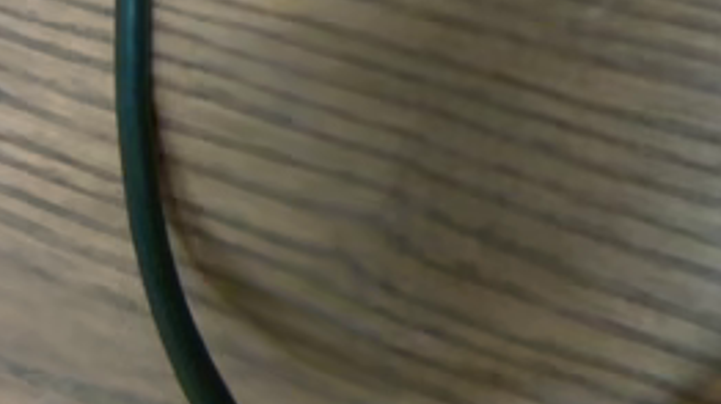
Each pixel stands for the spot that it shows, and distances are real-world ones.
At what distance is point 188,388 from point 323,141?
0.140 feet

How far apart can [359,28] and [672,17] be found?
48 millimetres

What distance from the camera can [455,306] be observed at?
0.132 m

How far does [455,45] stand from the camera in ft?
0.439

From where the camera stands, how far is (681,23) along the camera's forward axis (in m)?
0.120

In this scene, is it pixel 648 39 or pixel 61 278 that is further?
pixel 61 278

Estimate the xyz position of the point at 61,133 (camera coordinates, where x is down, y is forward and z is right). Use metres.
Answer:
(-0.012, 0.164, -0.049)

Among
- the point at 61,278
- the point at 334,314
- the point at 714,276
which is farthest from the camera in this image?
the point at 61,278

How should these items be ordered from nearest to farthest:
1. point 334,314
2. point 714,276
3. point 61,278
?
point 714,276
point 334,314
point 61,278

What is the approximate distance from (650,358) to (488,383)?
0.024 metres

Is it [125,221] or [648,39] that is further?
[125,221]

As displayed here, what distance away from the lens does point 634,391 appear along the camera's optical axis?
12.1 cm

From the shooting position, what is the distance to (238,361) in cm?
14.7

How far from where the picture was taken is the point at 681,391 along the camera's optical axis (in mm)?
118

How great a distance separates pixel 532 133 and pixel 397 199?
2.3 cm

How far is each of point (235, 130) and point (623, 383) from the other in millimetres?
72

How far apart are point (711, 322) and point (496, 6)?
0.182 feet

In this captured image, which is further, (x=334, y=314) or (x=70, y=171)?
(x=70, y=171)

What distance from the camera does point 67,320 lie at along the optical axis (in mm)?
161

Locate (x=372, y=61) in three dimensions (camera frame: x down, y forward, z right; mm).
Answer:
(-22, 140, 2)

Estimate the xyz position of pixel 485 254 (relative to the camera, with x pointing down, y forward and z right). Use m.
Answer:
(0.008, 0.130, 0.018)

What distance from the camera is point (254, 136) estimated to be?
5.82 inches

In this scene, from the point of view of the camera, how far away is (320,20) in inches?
5.66
